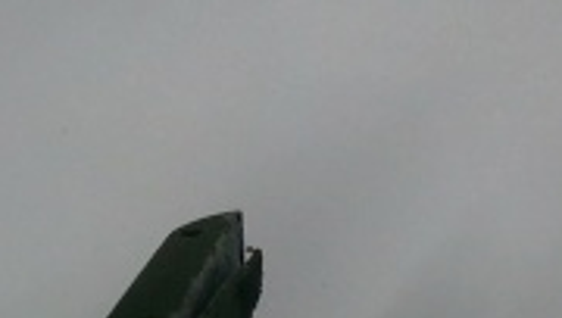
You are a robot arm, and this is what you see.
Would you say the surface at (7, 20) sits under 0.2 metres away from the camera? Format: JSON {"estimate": false}
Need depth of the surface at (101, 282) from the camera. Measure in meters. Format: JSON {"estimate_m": 0.19}
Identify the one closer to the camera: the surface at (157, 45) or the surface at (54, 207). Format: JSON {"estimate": "surface at (54, 207)"}
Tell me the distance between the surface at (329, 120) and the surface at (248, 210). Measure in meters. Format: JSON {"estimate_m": 0.04}
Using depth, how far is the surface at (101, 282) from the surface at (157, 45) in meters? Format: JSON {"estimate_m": 0.09}
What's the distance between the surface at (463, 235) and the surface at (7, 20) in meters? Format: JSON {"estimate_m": 0.17}
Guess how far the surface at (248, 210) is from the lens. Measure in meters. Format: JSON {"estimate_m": 0.20}
